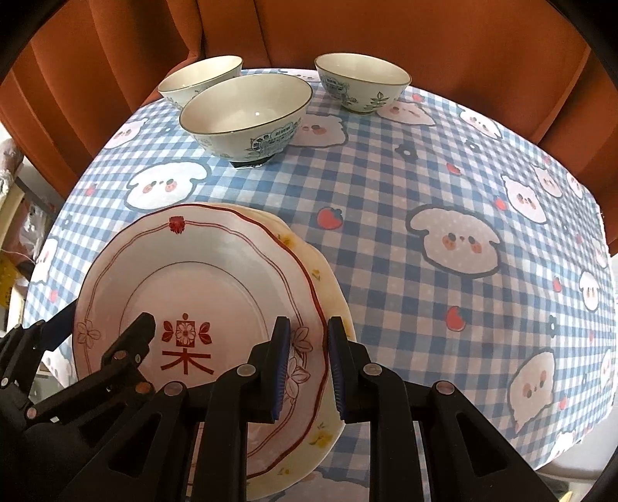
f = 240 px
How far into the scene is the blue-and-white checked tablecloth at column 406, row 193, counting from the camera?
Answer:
Maybe 0.220 metres.
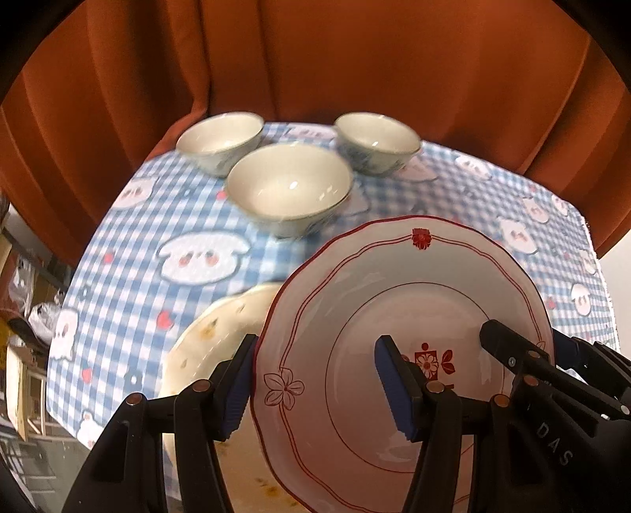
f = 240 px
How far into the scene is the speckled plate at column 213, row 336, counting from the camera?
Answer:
Maybe 0.172 metres.
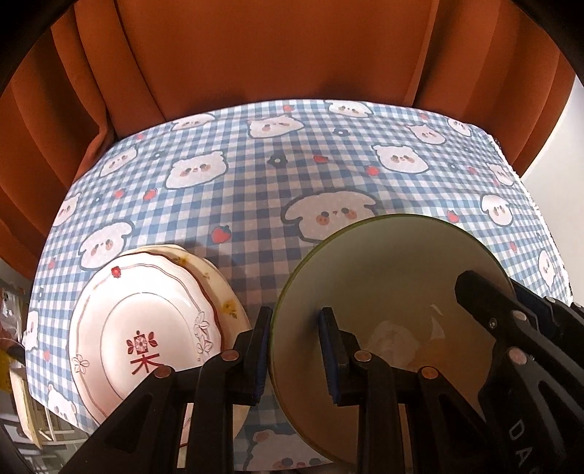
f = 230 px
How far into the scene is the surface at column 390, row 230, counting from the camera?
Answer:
Maybe 0.118 metres.
